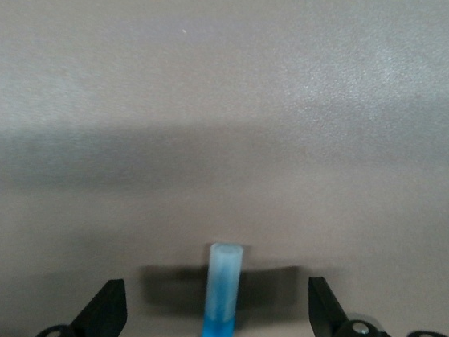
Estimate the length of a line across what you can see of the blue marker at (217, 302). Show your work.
True span ~ 1.5 cm
Endpoints: (205, 301), (236, 305)
Span in the image = sqrt((236 - 205)**2 + (305 - 301)**2) = 31 px
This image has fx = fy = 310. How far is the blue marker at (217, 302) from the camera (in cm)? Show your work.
Distance from the camera = focal length * true span / span in the image = 310 * 1.5 / 31 = 15.0 cm
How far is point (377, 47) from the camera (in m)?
0.14
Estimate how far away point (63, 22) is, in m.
0.14
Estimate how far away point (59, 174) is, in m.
0.15
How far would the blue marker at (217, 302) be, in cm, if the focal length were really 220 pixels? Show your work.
Distance from the camera = focal length * true span / span in the image = 220 * 1.5 / 31 = 10.6 cm
